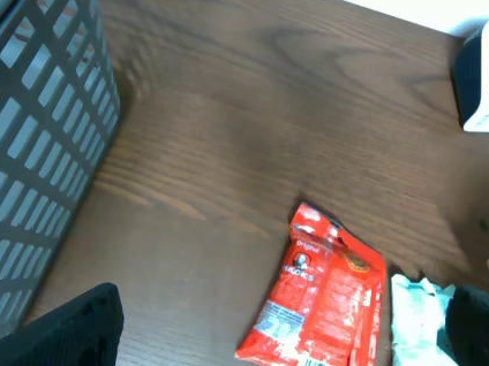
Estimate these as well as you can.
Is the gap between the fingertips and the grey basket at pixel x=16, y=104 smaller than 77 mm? No
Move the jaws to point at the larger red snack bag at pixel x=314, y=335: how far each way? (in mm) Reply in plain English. Getting the TCP in line with the larger red snack bag takes 32 mm to the right and 229 mm down.
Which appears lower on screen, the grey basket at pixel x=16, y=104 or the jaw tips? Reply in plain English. In the 2D image, the jaw tips appear lower than the grey basket at pixel x=16, y=104.
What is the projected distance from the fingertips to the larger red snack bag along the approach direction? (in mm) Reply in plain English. Ignoring sideways offset, the larger red snack bag is ahead of the fingertips along the tool axis by 185 mm.
